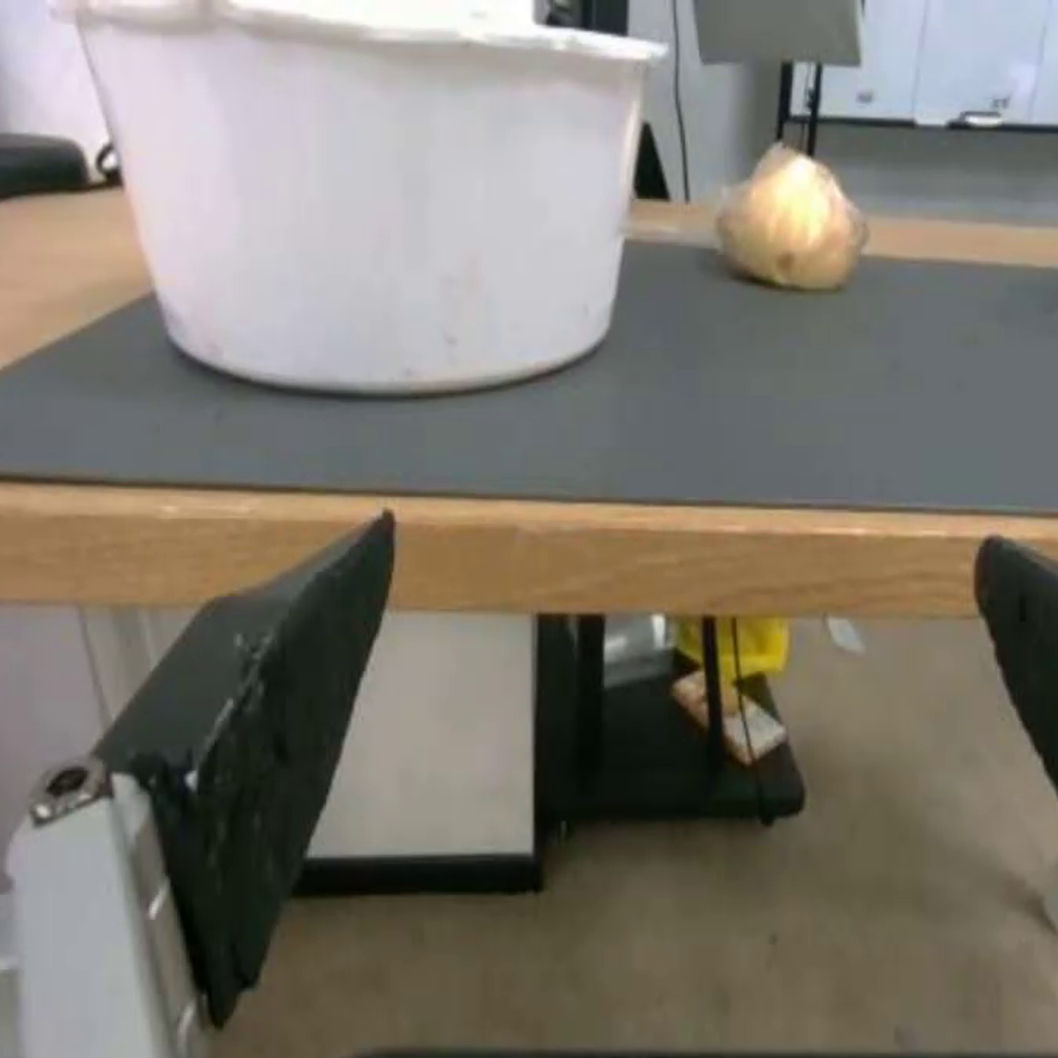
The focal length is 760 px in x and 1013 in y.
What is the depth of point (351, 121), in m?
0.242
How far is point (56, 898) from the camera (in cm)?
6.7
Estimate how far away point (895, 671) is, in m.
1.634
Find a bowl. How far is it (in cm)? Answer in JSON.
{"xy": [361, 188], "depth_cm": 25.3}
